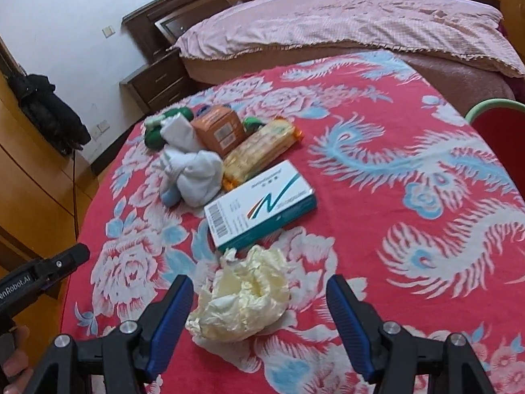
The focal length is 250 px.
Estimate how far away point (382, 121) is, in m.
0.236
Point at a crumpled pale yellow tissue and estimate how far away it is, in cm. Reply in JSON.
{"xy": [244, 302], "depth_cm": 14.0}
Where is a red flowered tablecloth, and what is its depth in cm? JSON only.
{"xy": [398, 299], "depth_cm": 13.7}
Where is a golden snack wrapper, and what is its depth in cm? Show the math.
Position in the image: (261, 147)
Edge pixels: (222, 181), (291, 123)
Span in the image = sqrt((291 - 222)^2 + (181 - 123)^2) = 90 px
Actual span ≈ 9.5 cm
Distance = focal length * actual span / span in the image = 250 * 9.5 / 90 = 26.4 cm
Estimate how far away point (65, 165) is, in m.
1.067
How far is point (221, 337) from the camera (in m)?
0.140
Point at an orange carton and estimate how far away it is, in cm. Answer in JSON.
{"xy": [219, 129], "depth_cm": 26.6}
